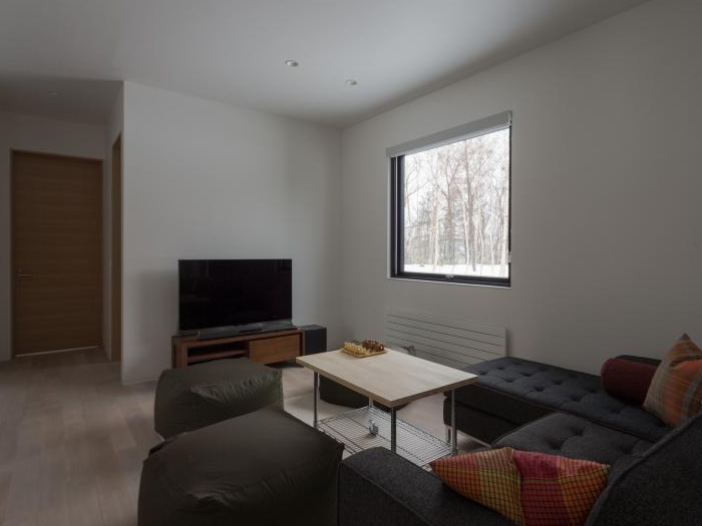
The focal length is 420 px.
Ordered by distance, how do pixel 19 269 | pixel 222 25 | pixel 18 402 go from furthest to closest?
pixel 19 269 → pixel 18 402 → pixel 222 25

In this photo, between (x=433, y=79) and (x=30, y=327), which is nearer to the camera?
(x=433, y=79)

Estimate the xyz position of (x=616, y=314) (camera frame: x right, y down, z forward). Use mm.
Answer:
(1680, 323, 2577)

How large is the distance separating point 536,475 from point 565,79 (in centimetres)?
278

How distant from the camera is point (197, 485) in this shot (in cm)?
152

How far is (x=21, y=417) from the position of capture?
3190mm

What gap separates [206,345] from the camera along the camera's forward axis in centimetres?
390

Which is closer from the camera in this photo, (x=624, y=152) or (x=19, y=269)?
(x=624, y=152)

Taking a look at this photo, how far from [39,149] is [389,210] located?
4002mm

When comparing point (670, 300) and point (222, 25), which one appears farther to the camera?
point (222, 25)

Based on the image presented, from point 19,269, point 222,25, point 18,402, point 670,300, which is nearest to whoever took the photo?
point 670,300

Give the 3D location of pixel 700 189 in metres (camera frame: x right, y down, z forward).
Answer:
(1.93, -0.40, 2.22)

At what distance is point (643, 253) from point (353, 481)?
226 cm

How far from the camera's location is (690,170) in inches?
88.6

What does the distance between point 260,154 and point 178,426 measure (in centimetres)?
296

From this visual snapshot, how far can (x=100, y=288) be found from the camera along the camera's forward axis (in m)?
5.41

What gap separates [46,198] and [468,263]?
4846mm

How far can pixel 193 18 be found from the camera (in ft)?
9.03

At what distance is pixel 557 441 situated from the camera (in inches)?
66.9

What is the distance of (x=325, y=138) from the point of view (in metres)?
5.07

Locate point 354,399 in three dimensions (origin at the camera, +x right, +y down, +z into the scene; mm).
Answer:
(33, 1033, 3202)

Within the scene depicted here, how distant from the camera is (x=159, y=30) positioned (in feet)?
9.56

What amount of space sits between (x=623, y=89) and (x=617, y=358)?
65.0 inches
